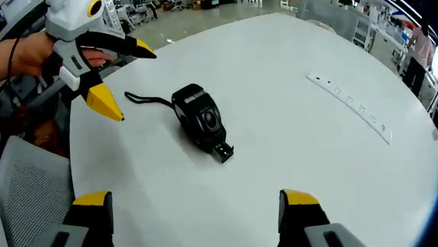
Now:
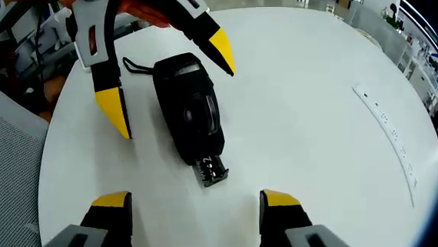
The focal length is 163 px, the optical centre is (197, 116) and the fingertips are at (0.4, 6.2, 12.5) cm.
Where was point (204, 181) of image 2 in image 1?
[221, 158]
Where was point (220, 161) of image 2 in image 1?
[226, 144]
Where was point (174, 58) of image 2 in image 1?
[185, 89]
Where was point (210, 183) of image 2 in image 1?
[225, 159]
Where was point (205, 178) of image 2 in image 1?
[221, 156]
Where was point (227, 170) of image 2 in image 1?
[233, 147]
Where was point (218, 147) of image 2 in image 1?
[223, 136]
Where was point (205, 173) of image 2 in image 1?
[220, 153]
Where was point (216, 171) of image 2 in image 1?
[226, 150]
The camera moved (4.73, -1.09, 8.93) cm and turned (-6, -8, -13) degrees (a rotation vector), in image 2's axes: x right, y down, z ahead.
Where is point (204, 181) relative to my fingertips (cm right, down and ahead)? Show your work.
In image 1: (221, 158)
Lens distortion: small
With the camera's turn undone = (221, 158) rotated by (6, 8, 13) degrees = (236, 148)
Disparity in y = 148 - 181 = -33 px
Pixels from centre = 148 - 116 = 32 px
Depth = (focal length × move down - pixels from centre × move ahead) / disparity = (163 × (-1.09) - 32 × 8.93) / (-33) = (-177.67 - 285.76) / (-33) = -463.43 / (-33) = 14.0 cm
Right of the camera ≈ 0.7 cm
Down from the camera ≈ 6.0 cm
Offset = (right, down, depth) - fingertips = (0.7, 6.0, 14.0) - (0.4, 6.2, 12.5) = (0.3, -0.2, 1.5) cm
If I closed now, would that point be between the fingertips? no
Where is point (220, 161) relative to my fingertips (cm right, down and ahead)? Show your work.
In image 1: (226, 144)
Lens distortion: small
With the camera's turn undone = (226, 144) rotated by (6, 8, 13) degrees = (244, 136)
Disparity in y = 136 - 161 = -25 px
Pixels from centre = 136 - 116 = 20 px
Depth = (focal length × move down - pixels from centre × move ahead) / disparity = (163 × (-1.09) - 20 × 8.93) / (-25) = (-177.67 - 178.6) / (-25) = -356.27 / (-25) = 14.3 cm
Right of the camera ≈ 2.0 cm
Down from the camera ≈ 4.1 cm
Offset = (right, down, depth) - fingertips = (2.0, 4.1, 14.3) - (0.4, 6.2, 12.5) = (1.6, -2.1, 1.8) cm
If I closed now, would that point be between the fingertips? no
